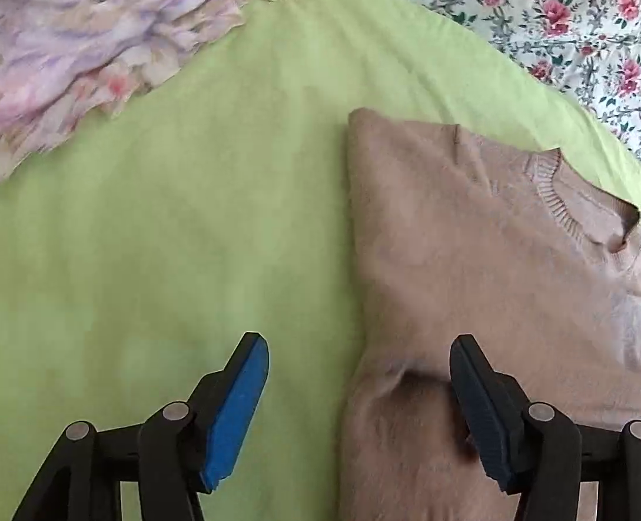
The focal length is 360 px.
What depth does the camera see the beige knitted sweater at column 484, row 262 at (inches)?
7.8 inches
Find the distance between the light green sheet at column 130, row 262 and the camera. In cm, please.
16.8 centimeters
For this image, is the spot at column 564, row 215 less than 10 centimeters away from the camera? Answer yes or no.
no
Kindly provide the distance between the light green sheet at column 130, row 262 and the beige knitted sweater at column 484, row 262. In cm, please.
19.7 centimeters
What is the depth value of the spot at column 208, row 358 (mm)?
158 millimeters
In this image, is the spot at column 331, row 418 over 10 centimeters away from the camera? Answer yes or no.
yes
